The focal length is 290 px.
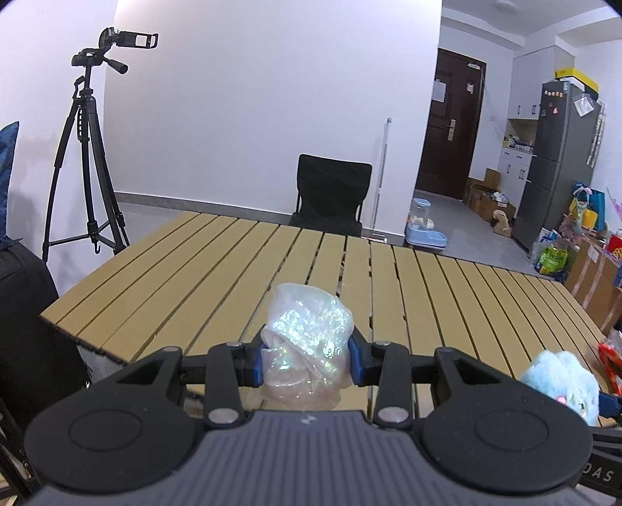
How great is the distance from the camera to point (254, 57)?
1563 mm

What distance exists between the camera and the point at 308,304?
0.134 m

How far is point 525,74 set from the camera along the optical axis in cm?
244.4

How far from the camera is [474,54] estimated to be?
9.327 ft

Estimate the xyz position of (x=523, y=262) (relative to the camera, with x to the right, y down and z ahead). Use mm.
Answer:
(1948, 12, 2122)

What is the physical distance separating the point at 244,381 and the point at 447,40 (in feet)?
15.143

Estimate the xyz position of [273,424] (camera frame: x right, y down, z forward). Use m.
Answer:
(-0.008, 0.036, 0.057)

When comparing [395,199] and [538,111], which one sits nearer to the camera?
[395,199]

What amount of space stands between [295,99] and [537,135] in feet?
8.307

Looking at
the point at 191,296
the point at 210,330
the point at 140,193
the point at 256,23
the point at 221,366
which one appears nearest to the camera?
the point at 221,366

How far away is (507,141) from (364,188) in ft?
11.316

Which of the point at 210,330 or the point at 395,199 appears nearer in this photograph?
the point at 210,330

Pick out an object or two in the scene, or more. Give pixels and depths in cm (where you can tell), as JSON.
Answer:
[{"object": "slatted wooden table", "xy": [218, 273], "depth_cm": 52.5}, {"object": "dark bag", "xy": [31, 331]}]

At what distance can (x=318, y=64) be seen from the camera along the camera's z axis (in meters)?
1.534

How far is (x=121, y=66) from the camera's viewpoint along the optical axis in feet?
1.567

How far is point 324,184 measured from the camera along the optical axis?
139.8 cm

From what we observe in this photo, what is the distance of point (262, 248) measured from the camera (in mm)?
640

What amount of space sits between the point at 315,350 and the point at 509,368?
425mm
